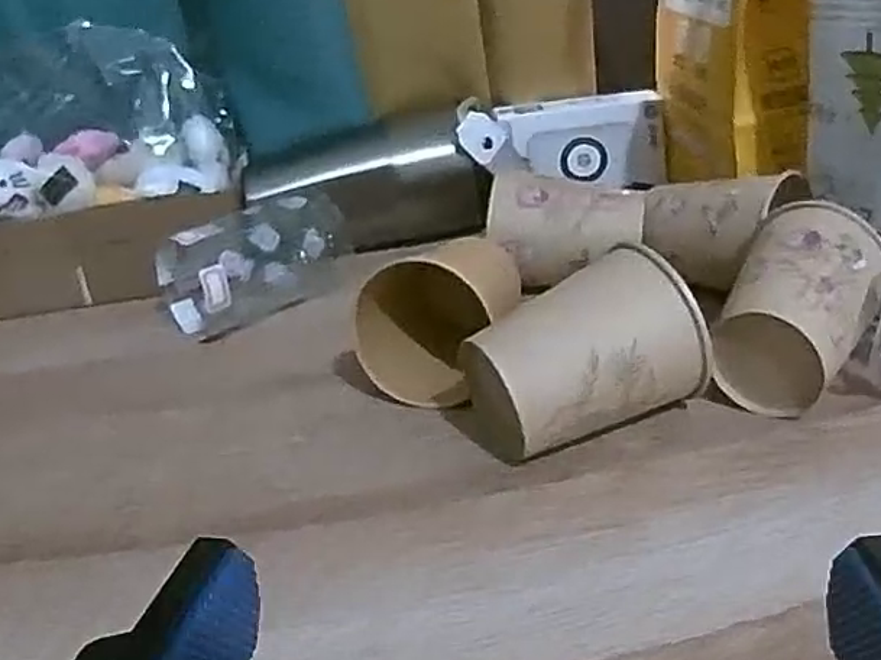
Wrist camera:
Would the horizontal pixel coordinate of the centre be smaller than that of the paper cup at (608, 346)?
Yes
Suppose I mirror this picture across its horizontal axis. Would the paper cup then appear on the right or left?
Right
